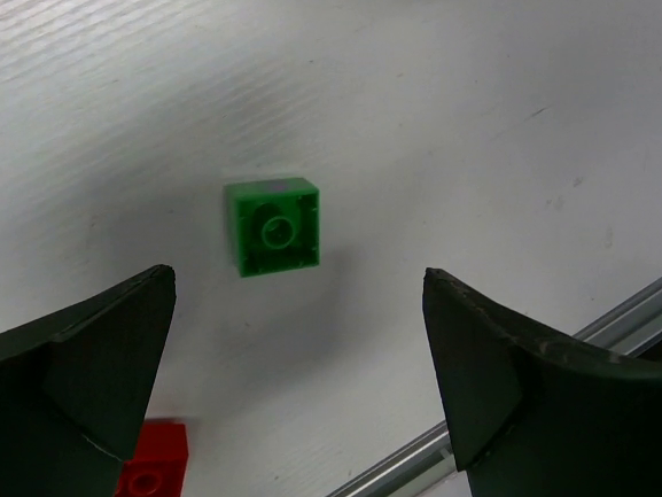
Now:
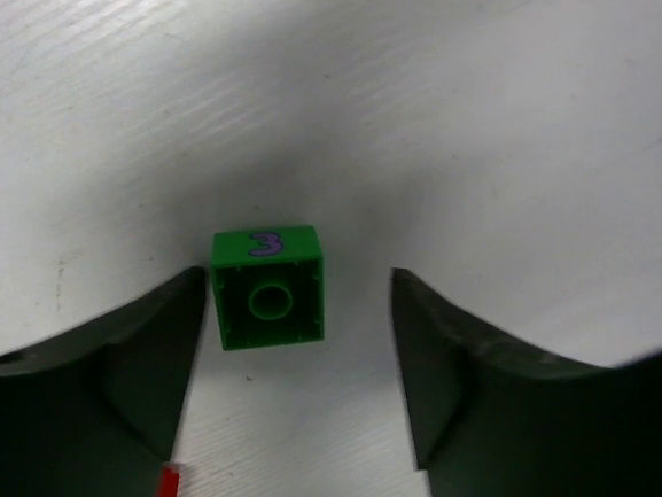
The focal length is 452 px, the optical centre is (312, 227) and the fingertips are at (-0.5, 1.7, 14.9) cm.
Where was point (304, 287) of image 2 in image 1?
[303, 220]
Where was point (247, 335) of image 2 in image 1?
[259, 263]
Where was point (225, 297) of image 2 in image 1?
[244, 229]
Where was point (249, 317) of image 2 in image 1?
[262, 246]
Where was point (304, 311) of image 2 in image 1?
[303, 241]
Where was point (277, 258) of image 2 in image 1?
[284, 193]
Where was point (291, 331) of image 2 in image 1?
[293, 259]
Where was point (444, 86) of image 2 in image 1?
[388, 71]
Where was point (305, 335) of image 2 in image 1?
[305, 261]
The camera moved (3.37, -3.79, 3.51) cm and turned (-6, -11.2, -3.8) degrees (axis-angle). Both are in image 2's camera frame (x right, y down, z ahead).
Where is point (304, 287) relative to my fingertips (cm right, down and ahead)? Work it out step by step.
Match in image 1: (303, 220)
Lens distortion: small
Without the rotation = (303, 220) rotated by (6, 11.2, 3.8) degrees = (395, 174)
Shift in y = 174 - 287 = -113 px
Pixels from centre = 174 - 227 = -53 px
Depth = (focal length × move down - pixels from centre × move ahead) / shift = (452 × (-3.79) - (-53) × 3.51) / (-113) = (-1713.08 - (-186.03)) / (-113) = -1527.05 / (-113) = 13.5 cm
Right of the camera = (x - centre x) × depth / focal length = (304 - 312) × 13.5 / 452 = -0.2 cm
Down from the camera = (y - centre y) × depth / focal length = (287 - 227) × 13.5 / 452 = 1.8 cm
Offset = (right, down, depth) - fingertips = (-0.2, 1.8, 13.5) - (-0.5, 1.7, 14.9) = (0.3, 0.1, -1.4) cm
Between the fingers? maybe
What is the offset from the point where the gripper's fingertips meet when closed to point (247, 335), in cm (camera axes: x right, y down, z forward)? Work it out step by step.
Match in image 1: (259, 263)
Lens distortion: small
Without the rotation = (259, 263) rotated by (6, 11.2, 3.8) degrees = (347, 215)
Shift in y = 215 - 335 = -120 px
Pixels from centre = 215 - 227 = -12 px
Depth = (focal length × move down - pixels from centre × move ahead) / shift = (452 × (-3.79) - (-12) × 3.51) / (-120) = (-1713.08 - (-42.12)) / (-120) = -1670.96 / (-120) = 13.9 cm
Right of the camera = (x - centre x) × depth / focal length = (247 - 312) × 13.9 / 452 = -2.0 cm
Down from the camera = (y - centre y) × depth / focal length = (335 - 227) × 13.9 / 452 = 3.3 cm
Offset = (right, down, depth) - fingertips = (-2.0, 3.3, 13.9) - (-0.5, 1.7, 14.9) = (-1.5, 1.6, -1.0) cm
Between the fingers? yes
